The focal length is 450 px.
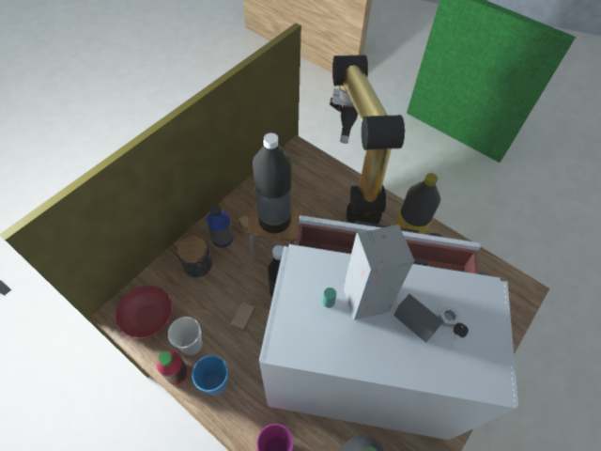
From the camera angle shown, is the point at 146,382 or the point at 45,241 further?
the point at 146,382

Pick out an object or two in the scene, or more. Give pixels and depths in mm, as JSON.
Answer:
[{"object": "box", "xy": [418, 318], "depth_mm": 780}, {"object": "key", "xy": [459, 333], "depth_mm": 818}, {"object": "bottle", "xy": [420, 205], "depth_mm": 1146}]

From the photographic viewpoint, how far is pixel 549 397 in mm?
1727

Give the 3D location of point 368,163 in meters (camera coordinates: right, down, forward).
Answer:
(0.180, -0.163, 1.184)

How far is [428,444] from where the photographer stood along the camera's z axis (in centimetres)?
106.4

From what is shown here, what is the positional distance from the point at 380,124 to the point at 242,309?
602 mm

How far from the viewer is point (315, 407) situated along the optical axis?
1.02 metres

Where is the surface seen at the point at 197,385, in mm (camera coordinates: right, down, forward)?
(-237, 370, 1034)

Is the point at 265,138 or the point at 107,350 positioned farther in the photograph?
the point at 107,350

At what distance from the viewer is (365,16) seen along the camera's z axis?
2320 millimetres

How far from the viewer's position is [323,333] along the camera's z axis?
816 millimetres

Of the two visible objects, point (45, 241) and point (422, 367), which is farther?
point (45, 241)

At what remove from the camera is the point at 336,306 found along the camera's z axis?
2.769 feet

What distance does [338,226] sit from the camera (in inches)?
42.12

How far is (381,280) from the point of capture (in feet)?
2.31

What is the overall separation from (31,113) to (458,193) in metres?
2.35

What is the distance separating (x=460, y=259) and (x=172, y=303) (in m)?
0.75

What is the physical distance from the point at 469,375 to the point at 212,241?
0.82 m
